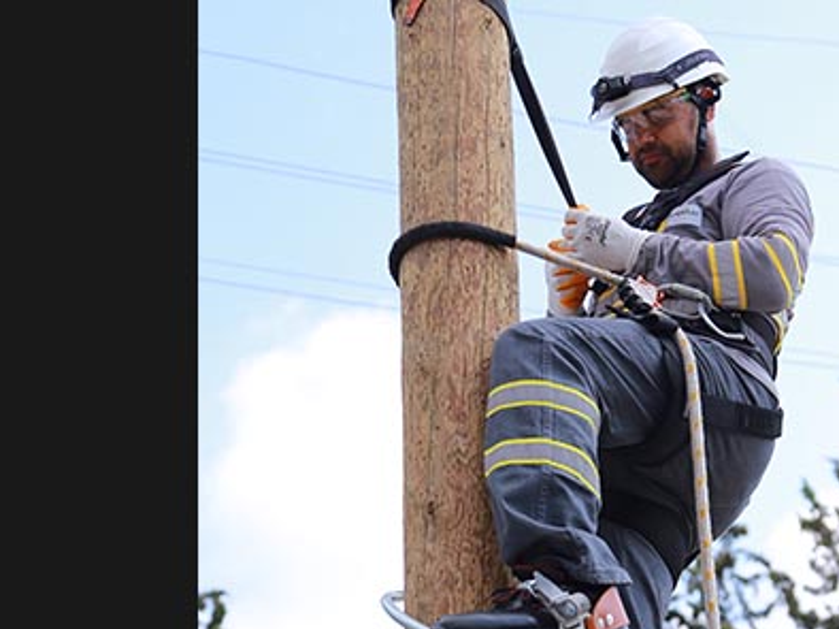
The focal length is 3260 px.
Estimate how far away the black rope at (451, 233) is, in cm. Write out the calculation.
Edges: (390, 276), (514, 235)
True size: about 23.2 cm
Apparent size = sqrt((514 - 390)^2 + (276 - 235)^2) = 131 px
Distance = focal length * true size / apparent size = 3260 * 23.2 / 131 = 577.3 cm
